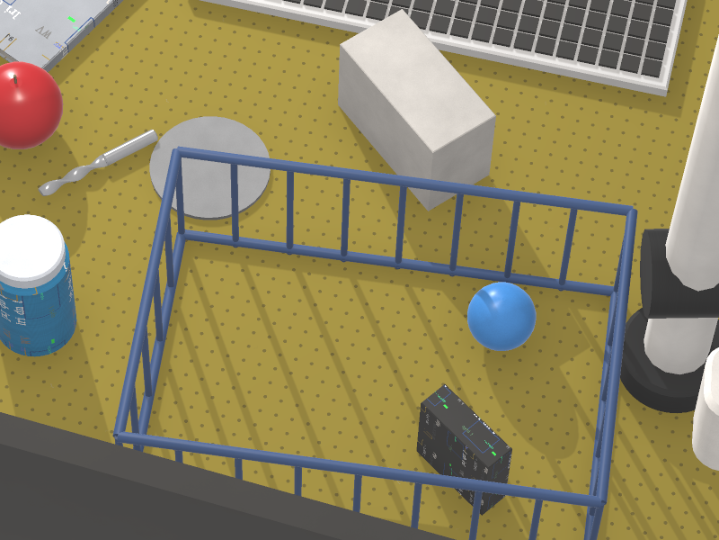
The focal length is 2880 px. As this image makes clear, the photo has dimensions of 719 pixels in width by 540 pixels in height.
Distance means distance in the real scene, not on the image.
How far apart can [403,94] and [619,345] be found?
0.314 meters

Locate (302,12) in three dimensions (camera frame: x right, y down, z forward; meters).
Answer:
(-0.050, -0.227, 2.541)

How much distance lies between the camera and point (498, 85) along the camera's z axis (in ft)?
8.275

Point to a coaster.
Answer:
(211,176)

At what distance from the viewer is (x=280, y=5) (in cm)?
254.3

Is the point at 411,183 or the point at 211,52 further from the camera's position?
the point at 211,52

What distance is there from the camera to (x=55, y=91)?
8.013 feet

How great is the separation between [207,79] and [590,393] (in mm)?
446

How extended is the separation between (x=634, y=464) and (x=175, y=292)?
1.338ft

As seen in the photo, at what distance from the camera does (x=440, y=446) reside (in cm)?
228.5

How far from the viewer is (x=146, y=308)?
2240 mm

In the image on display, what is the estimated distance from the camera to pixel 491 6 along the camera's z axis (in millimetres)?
2547

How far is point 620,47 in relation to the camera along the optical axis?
2525 mm

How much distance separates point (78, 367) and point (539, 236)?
0.407 m

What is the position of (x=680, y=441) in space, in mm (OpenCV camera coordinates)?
(262, 140, 2345)

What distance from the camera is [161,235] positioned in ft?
7.460
